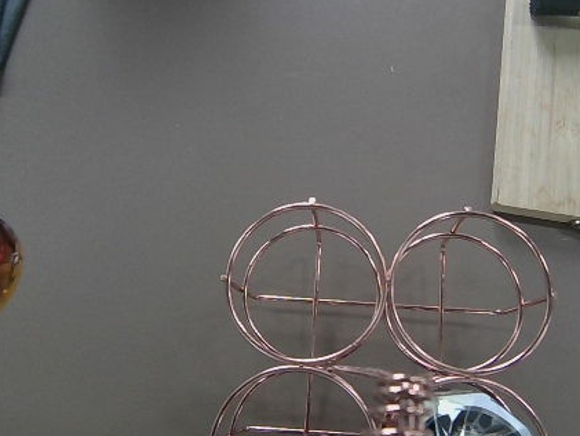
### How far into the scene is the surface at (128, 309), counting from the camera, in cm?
47.0 cm

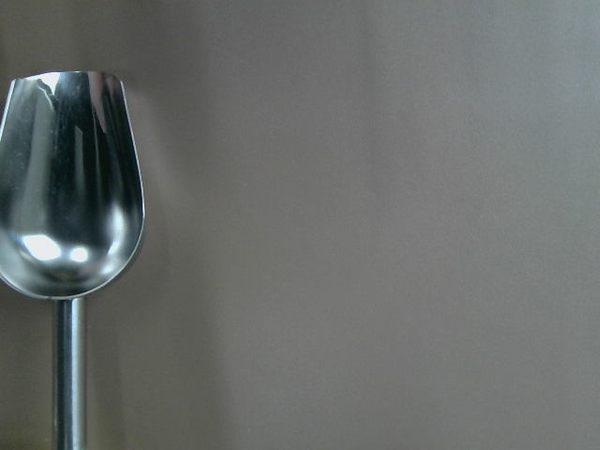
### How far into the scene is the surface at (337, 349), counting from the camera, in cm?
31.1 cm

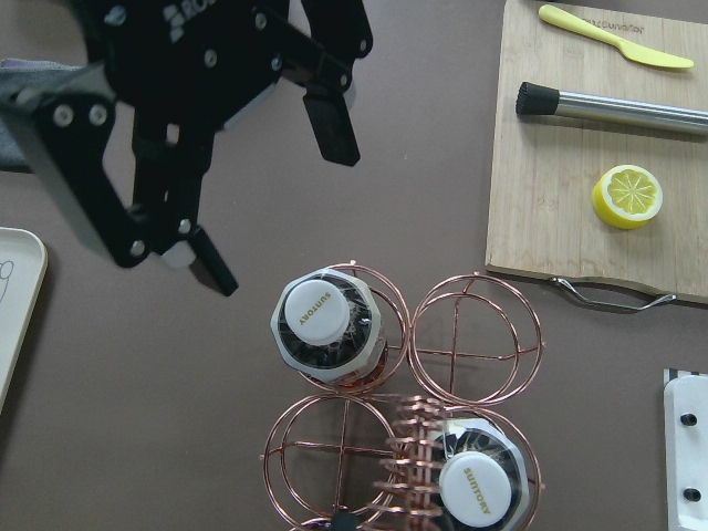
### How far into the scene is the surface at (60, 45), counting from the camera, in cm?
56.8 cm

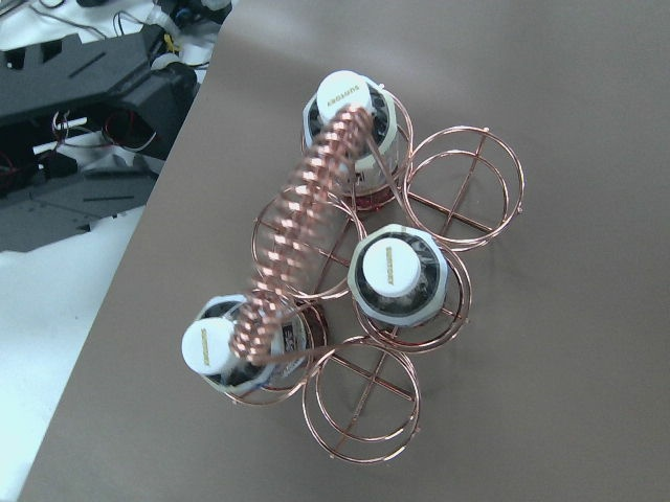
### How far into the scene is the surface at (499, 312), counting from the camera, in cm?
45.0 cm

